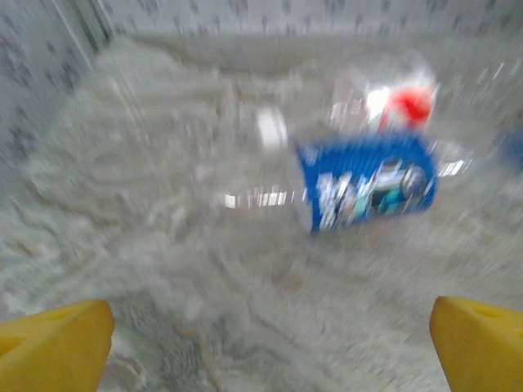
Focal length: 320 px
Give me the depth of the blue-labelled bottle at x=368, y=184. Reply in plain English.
The blue-labelled bottle at x=368, y=184 lies at roughly 0.18m from the camera.
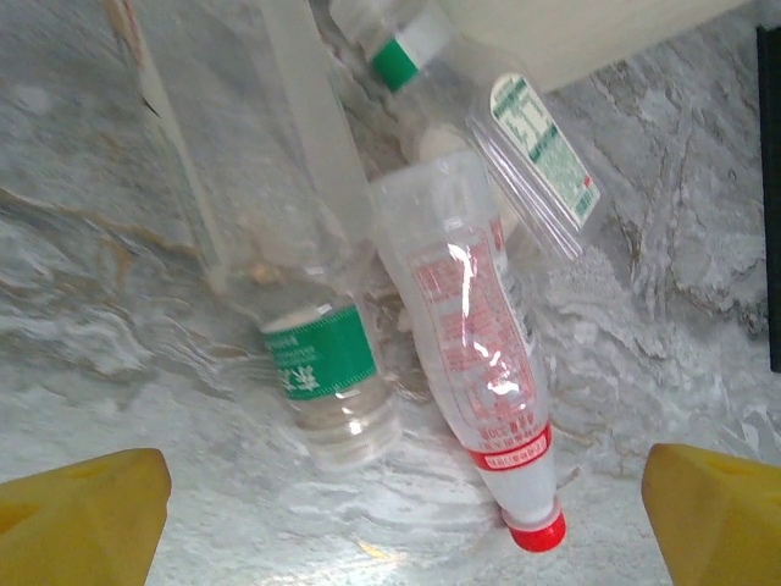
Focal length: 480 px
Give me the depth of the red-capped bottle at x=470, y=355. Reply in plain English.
The red-capped bottle at x=470, y=355 lies at roughly 0.20m from the camera.
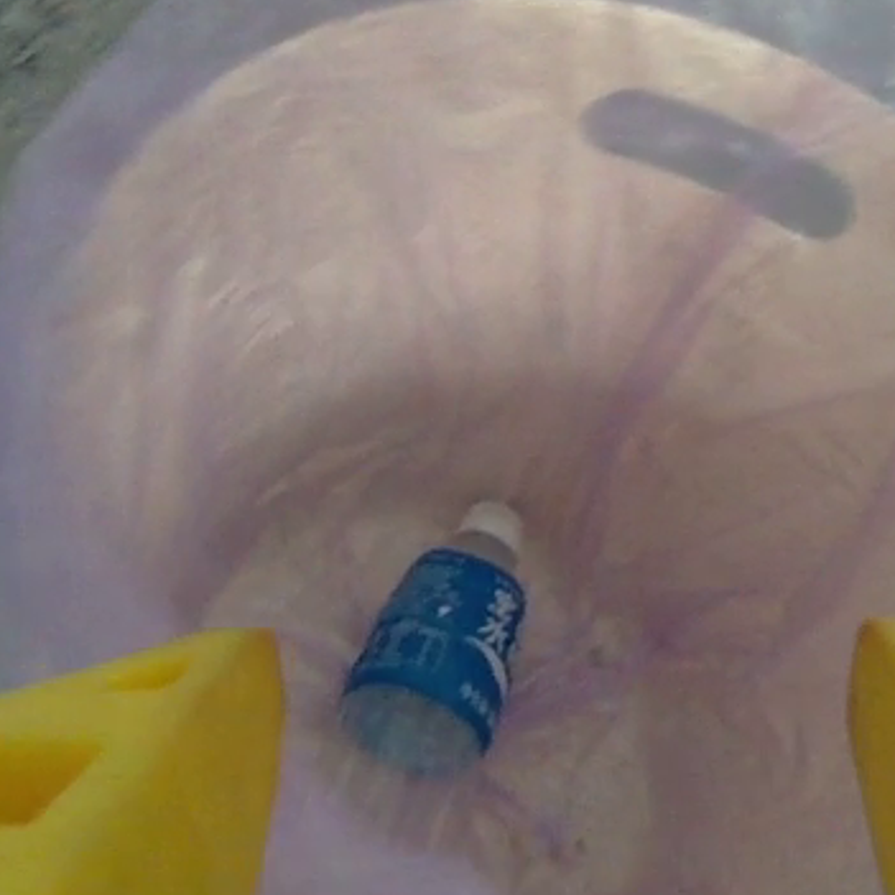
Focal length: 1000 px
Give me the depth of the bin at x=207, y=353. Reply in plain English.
The bin at x=207, y=353 lies at roughly 0.26m from the camera.
